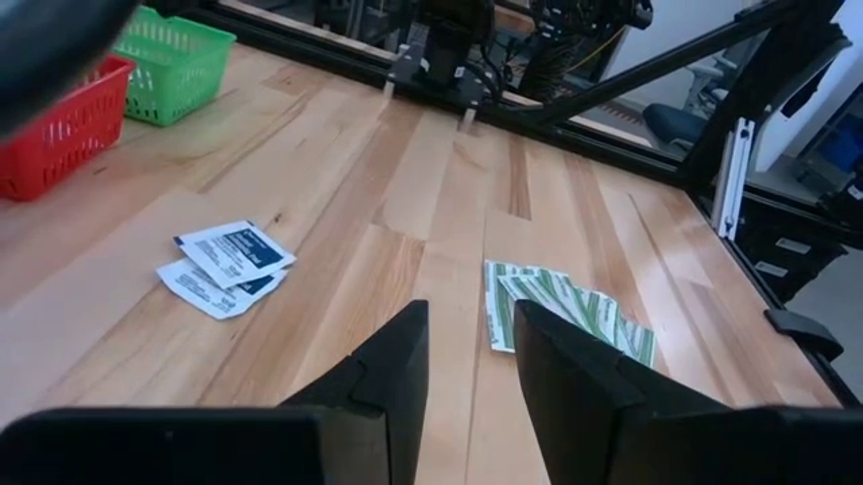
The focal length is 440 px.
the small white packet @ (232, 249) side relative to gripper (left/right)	left
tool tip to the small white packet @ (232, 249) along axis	14.7 centimeters
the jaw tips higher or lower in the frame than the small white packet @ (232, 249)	lower
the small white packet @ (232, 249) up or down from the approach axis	down
